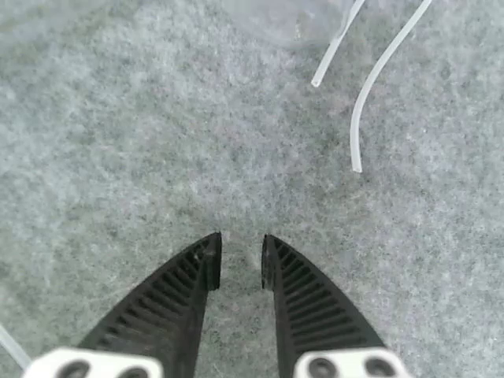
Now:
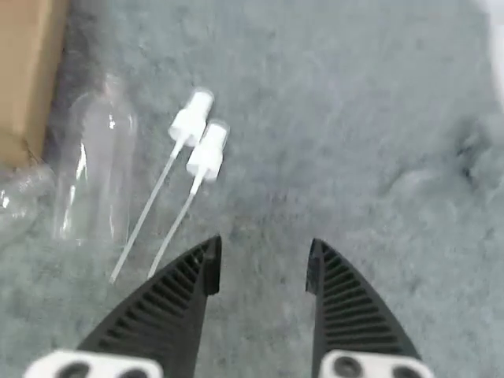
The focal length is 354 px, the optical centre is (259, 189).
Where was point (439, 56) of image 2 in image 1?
out of view
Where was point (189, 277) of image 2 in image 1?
on the gripper
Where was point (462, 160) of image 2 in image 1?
out of view
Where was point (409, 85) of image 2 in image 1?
out of view
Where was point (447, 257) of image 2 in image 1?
out of view
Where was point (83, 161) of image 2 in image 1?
out of view
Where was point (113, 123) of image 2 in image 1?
out of view
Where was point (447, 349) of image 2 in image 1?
out of view
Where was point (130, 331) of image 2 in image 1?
on the gripper
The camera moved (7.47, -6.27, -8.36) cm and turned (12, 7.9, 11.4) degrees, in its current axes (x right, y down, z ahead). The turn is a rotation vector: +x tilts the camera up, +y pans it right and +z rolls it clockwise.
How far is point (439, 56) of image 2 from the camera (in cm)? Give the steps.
Same point in image 1: out of view, so can't triangulate
Estimated depth ≈ 39.6 cm
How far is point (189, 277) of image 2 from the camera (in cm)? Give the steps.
Same point in image 1: it moves with the camera, so can't triangulate
Estimated depth ≈ 11.1 cm
